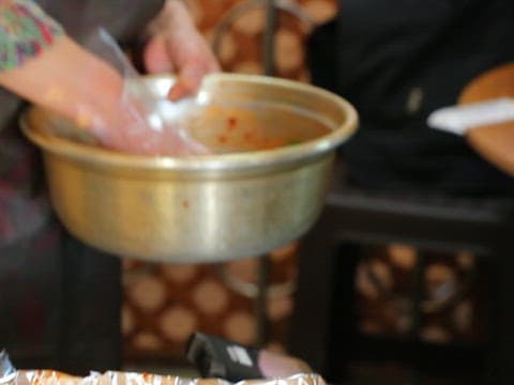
straight-line distance the large metal bowl at (206, 186) to the spot at (511, 82): 0.7 m
the spot at (13, 325) observed depth: 1.6 m
direct distance the spot at (13, 325)–the spot at (246, 110): 0.3 m
camera depth of the large metal bowl at (206, 186): 1.4 m
depth to the spot at (246, 110): 1.6 m
